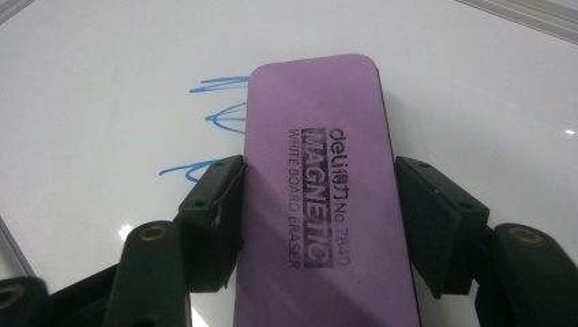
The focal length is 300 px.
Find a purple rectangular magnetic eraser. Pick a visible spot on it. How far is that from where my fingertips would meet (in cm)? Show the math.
Where the fingertips would meet: at (311, 180), depth ≈ 11.2 cm
Purple rectangular magnetic eraser: at (323, 273), depth ≈ 7.6 cm
Ahead = object depth − fingertip depth = 7.6 − 11.2 = -3.6 cm
Right of the fingertips ≈ 0.0 cm
Down from the fingertips ≈ 2.2 cm
Total distance = √(ahead² + right² + down²) = √((-3.6)² + 0.0² + 2.2²) = 4.2 cm
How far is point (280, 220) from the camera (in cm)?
8.3
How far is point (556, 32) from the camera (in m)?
0.138
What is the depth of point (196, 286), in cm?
7.4
